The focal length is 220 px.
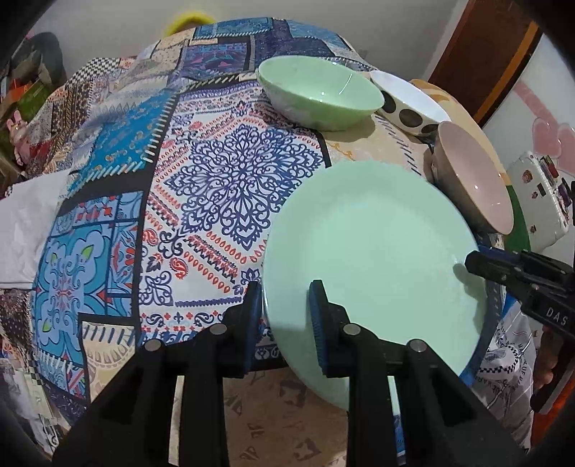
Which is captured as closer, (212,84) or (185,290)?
(185,290)

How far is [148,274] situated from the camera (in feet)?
0.472

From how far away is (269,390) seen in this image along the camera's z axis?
115 millimetres

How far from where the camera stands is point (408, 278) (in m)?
0.144

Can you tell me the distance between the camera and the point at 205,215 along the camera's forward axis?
16.9 cm

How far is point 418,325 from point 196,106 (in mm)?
329

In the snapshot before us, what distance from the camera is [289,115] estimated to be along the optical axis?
203 mm

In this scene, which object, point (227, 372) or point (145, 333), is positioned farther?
point (145, 333)

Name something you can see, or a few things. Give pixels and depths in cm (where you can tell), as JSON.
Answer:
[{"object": "large pink bowl", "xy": [474, 179], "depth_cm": 22.8}, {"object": "patchwork tablecloth", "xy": [223, 187], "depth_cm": 18.1}, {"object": "white dotted bowl", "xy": [406, 104], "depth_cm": 21.2}, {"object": "white case", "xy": [539, 200]}, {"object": "folded white cloth", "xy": [25, 234]}, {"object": "pale green plate", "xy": [370, 251], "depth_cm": 14.7}]

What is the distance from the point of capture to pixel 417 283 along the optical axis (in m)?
0.143

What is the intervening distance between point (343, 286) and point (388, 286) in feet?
0.118

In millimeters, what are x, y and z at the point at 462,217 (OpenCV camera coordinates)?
(165, -14, 160)

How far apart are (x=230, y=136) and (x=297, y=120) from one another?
72mm

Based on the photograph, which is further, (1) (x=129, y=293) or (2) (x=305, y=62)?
(2) (x=305, y=62)

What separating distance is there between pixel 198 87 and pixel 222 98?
0.060 metres

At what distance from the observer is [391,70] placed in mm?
1485

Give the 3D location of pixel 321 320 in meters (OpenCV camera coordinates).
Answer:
(0.013, 0.036, 0.084)

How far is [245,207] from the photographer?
0.172 meters
